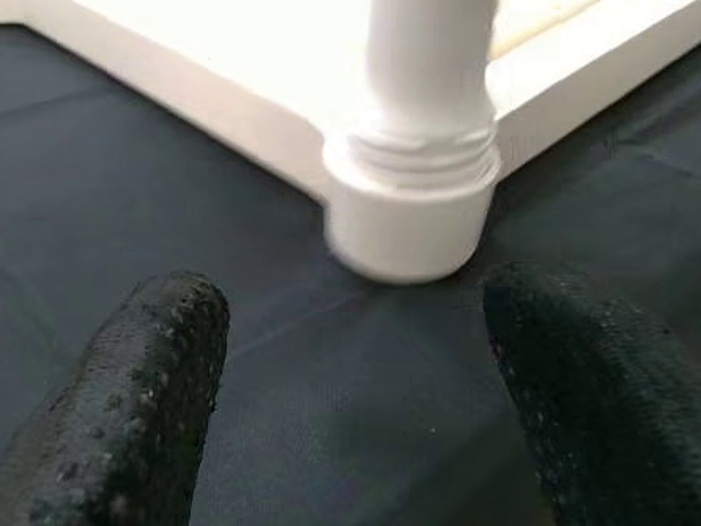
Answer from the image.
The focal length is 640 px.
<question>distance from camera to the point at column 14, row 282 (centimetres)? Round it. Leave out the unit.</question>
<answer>20</answer>
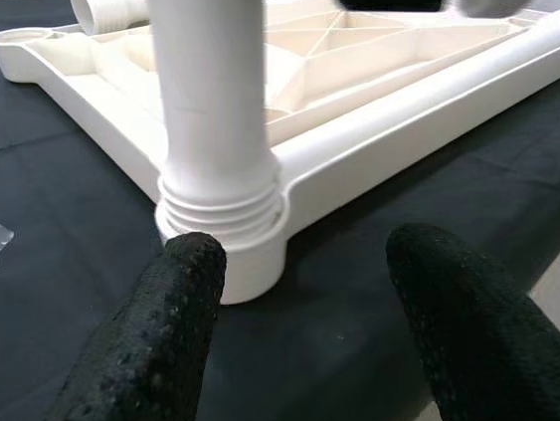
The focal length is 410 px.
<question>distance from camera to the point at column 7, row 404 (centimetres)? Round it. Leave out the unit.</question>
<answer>14</answer>
